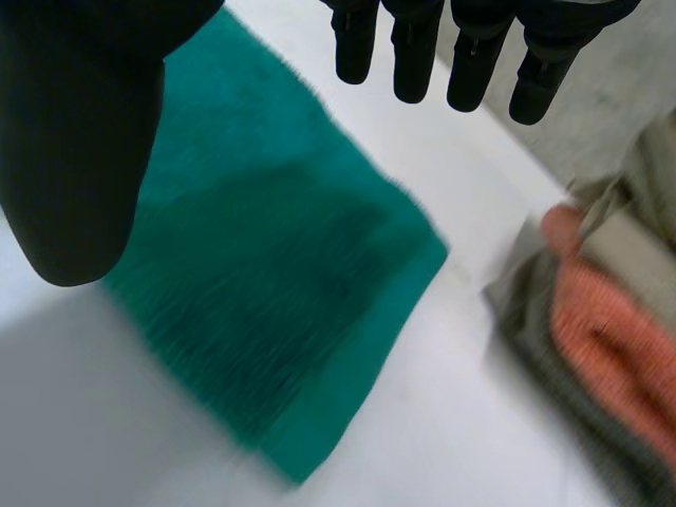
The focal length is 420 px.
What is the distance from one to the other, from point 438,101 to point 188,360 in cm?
42.3

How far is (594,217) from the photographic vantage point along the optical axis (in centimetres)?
21.9

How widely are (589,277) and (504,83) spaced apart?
46.3 centimetres

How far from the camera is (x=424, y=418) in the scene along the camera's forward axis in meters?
0.191

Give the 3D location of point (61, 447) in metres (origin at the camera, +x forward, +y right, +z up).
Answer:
(0.112, -0.074, -0.054)

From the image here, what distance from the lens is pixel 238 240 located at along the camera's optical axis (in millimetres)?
188

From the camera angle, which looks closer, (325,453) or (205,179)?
(325,453)

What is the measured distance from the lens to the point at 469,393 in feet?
0.718

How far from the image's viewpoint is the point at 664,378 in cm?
17.0

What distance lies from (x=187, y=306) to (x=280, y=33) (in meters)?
0.262

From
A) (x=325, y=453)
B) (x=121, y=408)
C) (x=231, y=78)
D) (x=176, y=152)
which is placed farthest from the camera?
(x=231, y=78)

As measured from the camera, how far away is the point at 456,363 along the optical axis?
226mm

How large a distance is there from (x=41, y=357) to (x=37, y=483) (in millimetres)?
33

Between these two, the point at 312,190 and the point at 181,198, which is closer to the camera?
the point at 181,198

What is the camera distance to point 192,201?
0.607 feet

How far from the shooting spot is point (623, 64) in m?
0.497

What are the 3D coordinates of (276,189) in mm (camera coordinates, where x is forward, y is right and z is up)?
(220, -31, 32)

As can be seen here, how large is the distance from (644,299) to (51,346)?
0.742 feet

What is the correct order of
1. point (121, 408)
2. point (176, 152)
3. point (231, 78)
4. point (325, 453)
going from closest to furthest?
point (121, 408) < point (325, 453) < point (176, 152) < point (231, 78)

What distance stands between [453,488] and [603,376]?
84 millimetres

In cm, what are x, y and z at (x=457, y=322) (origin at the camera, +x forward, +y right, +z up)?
(24.8, 7.3, -4.3)

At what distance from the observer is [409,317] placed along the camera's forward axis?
225mm

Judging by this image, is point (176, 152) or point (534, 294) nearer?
point (176, 152)
